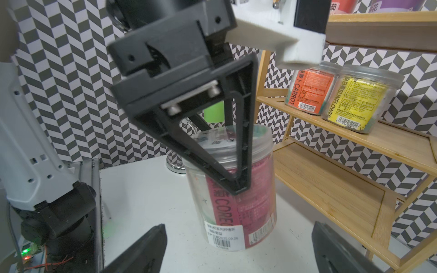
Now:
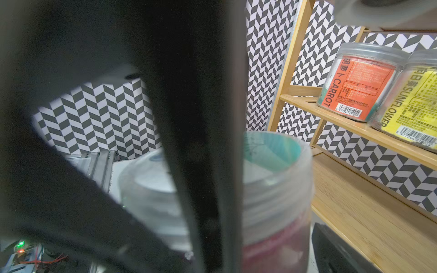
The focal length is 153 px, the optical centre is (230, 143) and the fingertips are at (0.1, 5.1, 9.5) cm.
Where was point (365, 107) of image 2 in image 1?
[317, 104]
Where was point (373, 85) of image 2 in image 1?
[320, 88]
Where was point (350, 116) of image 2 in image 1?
[308, 111]
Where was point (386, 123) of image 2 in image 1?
[330, 115]
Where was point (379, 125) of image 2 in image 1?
[326, 116]
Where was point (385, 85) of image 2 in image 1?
[329, 87]
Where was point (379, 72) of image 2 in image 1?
[324, 78]
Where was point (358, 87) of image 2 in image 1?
[311, 90]
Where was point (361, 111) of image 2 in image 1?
[315, 107]
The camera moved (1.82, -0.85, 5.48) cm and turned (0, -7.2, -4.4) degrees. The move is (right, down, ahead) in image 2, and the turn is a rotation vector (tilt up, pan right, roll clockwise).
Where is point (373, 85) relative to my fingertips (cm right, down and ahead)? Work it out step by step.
Same point in image 1: (320, 88)
Lens distortion: small, but non-square pixels can throw off triangulation
Depth ≈ 19.6 cm
Right of the camera ≈ 18.3 cm
Down from the camera ≈ -7.1 cm
Offset = (right, down, depth) - fingertips = (18.3, -7.1, 19.6) - (0.1, 5.1, 9.5) = (18.2, -12.2, 10.1) cm
Between the fingers? no
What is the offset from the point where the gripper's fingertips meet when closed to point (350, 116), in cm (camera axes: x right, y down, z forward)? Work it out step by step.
Same point in image 1: (308, 111)
Lens distortion: small, but non-square pixels can throw off triangulation
Depth ≈ 21.2 cm
Right of the camera = (x - centre x) * depth / focal length = (350 - 230) * 21.2 / 153 = 16.6 cm
Down from the camera = (y - centre y) * depth / focal length = (116 - 143) * 21.2 / 153 = -3.7 cm
Offset = (right, down, depth) - fingertips = (16.6, -3.7, 21.2) - (0.1, 5.1, 9.5) = (16.5, -8.8, 11.7) cm
Between the fingers? no
